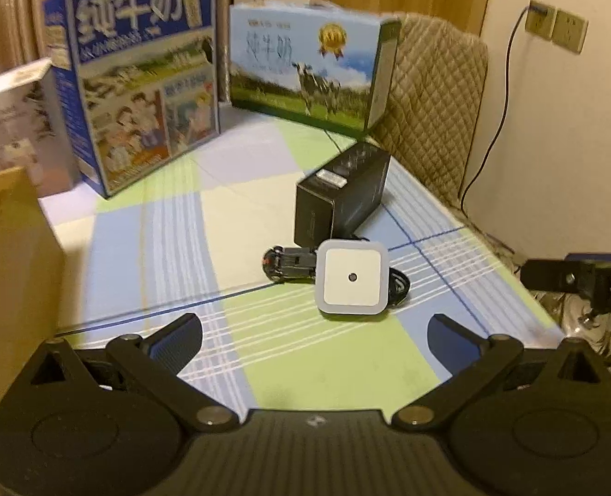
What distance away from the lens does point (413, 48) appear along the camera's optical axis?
2.111ft

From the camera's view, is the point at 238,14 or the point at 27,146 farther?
the point at 238,14

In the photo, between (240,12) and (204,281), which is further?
(240,12)

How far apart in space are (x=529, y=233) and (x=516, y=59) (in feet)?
1.533

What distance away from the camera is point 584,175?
1.932ft

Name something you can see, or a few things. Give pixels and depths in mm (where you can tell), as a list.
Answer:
- white box (16,121)
- black box (342,200): 320 mm
- coiled black cable (397,288)

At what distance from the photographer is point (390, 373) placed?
10.72 inches

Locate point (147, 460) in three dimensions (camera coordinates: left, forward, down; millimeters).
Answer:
(27, 46, 37)

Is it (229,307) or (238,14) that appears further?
(238,14)

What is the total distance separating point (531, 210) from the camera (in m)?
0.766

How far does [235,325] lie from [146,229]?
173 mm

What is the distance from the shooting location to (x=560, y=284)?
0.159 metres

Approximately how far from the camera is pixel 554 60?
0.554 metres

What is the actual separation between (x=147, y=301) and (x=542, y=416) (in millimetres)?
328

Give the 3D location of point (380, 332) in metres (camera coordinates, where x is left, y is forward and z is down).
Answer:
(-0.068, 0.302, 0.078)

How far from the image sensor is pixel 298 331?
0.982ft

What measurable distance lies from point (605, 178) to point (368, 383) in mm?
721

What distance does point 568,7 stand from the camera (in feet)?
1.469
